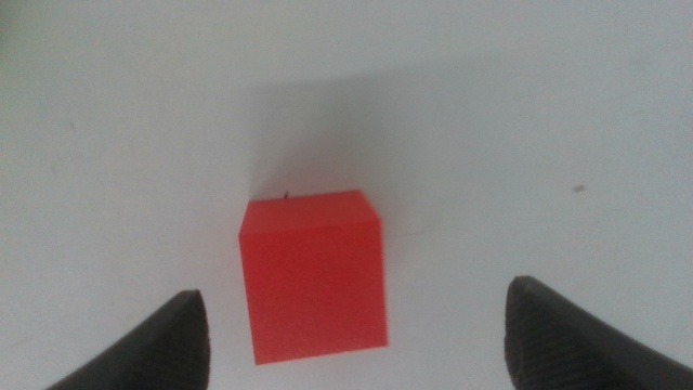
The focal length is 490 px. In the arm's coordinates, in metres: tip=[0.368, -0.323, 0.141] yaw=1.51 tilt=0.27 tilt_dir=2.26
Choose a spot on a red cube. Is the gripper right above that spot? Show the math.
Red cube: at (309, 236)
Going straight down, the gripper lands at: (331, 266)
Offset right in the image ≈ -0.008 m
Offset up in the image ≈ 0.011 m
Image right, in the arm's axes = (cos(yaw), sin(yaw)) = (cos(1.51), sin(1.51)) = (0.061, 0.998)
Image up, in the arm's axes = (-sin(yaw), cos(yaw)) = (-0.998, 0.061)
Move = offset right * image right + offset up * image up = -0.008 * (0.061, 0.998) + 0.011 * (-0.998, 0.061) = (-0.011, -0.007) m
New position = tip + move = (0.368, -0.323) + (-0.011, -0.007) = (0.357, -0.330) m
Length of the move = sqrt((-0.011)^2 + (-0.007)^2) = 0.013 m
Lined up (within 0.02 m)? 0.013 < 0.02, so yes
